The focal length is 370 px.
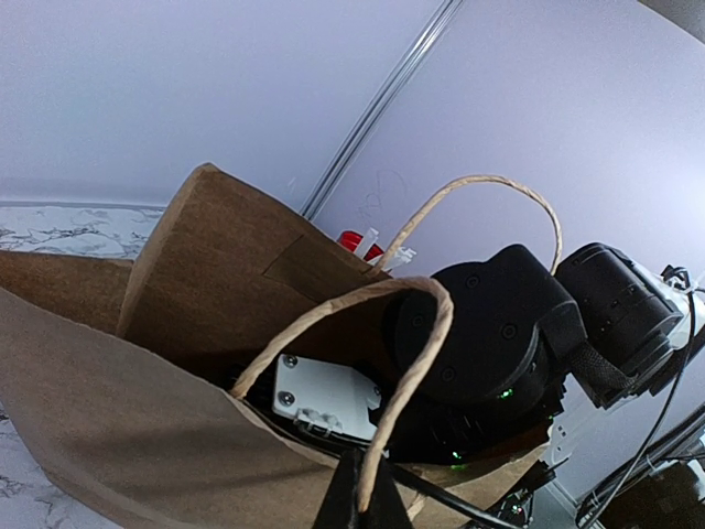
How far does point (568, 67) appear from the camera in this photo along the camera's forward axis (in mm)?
618

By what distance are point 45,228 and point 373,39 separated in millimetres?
735

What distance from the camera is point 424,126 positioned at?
0.82 meters

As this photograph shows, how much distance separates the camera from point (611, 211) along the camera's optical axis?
23.58 inches

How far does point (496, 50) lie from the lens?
70.6 cm

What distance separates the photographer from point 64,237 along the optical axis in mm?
434

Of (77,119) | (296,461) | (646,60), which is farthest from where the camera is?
(646,60)

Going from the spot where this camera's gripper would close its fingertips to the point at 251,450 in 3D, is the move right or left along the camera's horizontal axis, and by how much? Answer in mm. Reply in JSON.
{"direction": "left", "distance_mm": 39}

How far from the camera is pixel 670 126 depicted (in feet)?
1.67

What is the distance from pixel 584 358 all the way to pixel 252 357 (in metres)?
0.16

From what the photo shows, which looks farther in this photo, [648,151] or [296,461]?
[648,151]

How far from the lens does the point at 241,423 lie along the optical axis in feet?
0.39

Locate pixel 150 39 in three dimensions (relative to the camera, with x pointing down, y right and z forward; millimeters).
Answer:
(-352, -317, 427)

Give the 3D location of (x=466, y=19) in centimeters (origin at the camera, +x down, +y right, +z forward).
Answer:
(-61.3, 26.1, 73.8)

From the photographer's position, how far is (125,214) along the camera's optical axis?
0.56m

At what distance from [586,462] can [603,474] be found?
0.171ft

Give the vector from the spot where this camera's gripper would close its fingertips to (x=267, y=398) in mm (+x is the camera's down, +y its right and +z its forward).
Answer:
(9, -46, 80)

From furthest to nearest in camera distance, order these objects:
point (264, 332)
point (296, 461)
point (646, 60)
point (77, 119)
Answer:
point (646, 60) > point (77, 119) > point (264, 332) > point (296, 461)

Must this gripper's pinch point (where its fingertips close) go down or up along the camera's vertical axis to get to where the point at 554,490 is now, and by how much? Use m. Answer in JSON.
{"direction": "down", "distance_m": 0.420}

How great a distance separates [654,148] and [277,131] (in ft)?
2.55

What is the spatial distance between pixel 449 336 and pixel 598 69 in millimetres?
777

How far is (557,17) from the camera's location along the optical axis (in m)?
0.61

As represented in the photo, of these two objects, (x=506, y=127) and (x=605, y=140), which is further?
(x=506, y=127)

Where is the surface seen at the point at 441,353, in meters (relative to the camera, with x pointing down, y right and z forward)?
(0.030, 0.031, 0.135)

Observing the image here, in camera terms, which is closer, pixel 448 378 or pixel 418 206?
pixel 448 378

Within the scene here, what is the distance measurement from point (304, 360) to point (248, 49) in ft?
1.94

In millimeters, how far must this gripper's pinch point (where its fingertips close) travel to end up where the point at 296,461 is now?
39
